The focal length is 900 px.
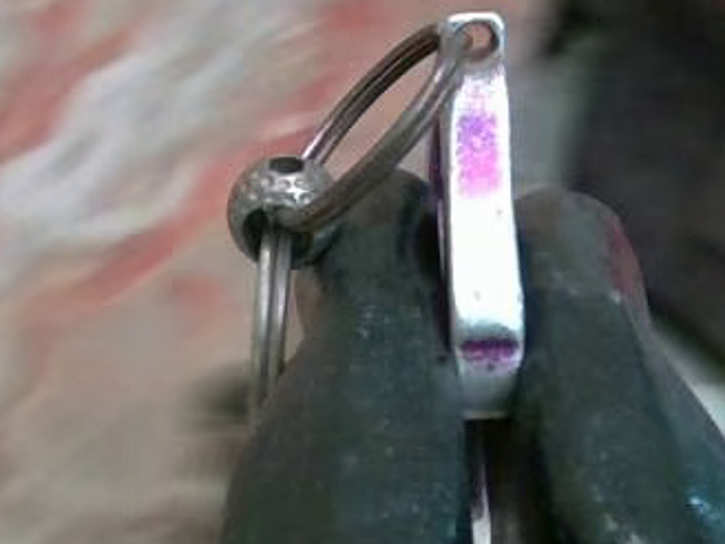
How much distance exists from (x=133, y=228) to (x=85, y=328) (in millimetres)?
47

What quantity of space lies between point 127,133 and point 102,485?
0.203 m

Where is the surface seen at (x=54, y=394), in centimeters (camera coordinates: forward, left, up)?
(37.3, 12.6, -4.9)

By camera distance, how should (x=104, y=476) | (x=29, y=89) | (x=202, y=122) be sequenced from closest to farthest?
(x=29, y=89)
(x=202, y=122)
(x=104, y=476)

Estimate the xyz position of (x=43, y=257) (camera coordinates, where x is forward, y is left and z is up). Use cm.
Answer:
(32.1, 11.4, 0.6)

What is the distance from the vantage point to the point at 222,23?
318mm

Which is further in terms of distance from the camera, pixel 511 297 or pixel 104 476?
pixel 104 476

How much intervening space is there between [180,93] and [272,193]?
0.240m

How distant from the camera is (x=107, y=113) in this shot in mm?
304

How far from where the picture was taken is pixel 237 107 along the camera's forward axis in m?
0.350

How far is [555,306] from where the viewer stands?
72 millimetres

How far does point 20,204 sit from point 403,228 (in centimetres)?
24.7

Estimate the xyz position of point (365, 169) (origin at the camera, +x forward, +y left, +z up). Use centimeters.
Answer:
(8.7, 0.0, 1.0)

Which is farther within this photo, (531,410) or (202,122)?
(202,122)

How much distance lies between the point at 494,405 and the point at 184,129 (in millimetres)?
284

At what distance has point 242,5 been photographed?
0.320m

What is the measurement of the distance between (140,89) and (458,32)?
24.6cm

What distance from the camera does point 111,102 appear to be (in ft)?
0.990

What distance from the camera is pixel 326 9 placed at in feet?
1.166

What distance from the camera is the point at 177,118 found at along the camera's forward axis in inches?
12.99

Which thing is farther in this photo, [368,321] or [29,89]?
[29,89]

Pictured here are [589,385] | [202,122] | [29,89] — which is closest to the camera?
[589,385]

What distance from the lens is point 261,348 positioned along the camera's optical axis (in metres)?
0.095
